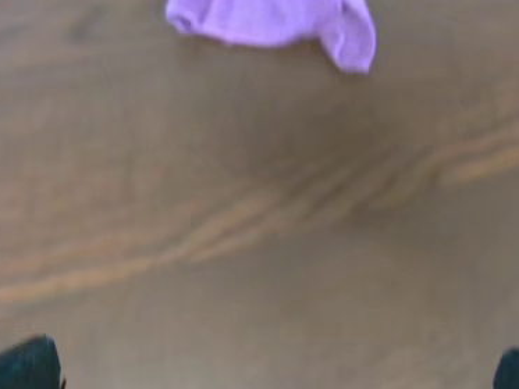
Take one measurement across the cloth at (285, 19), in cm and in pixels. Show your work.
Physical size ≈ 19.4 cm
Endpoints: (169, 19), (372, 19)
Apparent size = 372 − 169 = 203 px
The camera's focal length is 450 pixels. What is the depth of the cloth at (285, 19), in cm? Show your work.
Distance from the camera = focal length × physical size / apparent size = 450 × 19.4 / 203 = 43.0 cm
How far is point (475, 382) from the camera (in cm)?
34.0
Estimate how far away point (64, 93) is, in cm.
42.5
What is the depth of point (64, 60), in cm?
43.8
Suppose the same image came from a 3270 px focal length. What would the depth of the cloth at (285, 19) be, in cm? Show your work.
Distance from the camera = focal length × physical size / apparent size = 3270 × 19.4 / 203 = 312.5 cm
